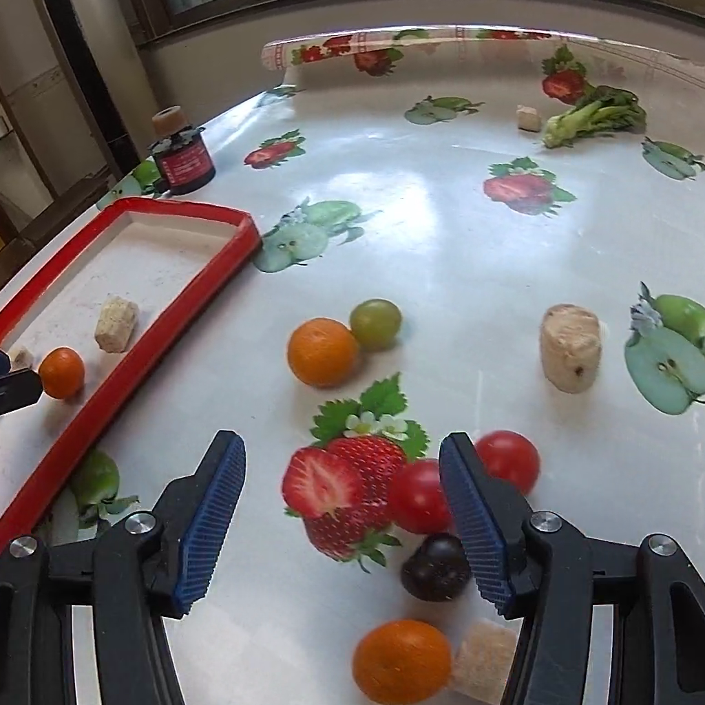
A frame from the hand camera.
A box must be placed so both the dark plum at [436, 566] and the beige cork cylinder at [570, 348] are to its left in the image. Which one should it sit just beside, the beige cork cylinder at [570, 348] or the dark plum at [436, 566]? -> the beige cork cylinder
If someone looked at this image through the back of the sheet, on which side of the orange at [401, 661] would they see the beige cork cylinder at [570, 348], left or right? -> left
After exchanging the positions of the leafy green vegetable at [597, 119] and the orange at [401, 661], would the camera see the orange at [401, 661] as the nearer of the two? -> no
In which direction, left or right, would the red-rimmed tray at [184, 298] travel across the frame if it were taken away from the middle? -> left
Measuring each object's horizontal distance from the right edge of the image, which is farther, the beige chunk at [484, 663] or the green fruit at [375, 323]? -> the green fruit
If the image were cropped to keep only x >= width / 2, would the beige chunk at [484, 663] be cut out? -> no
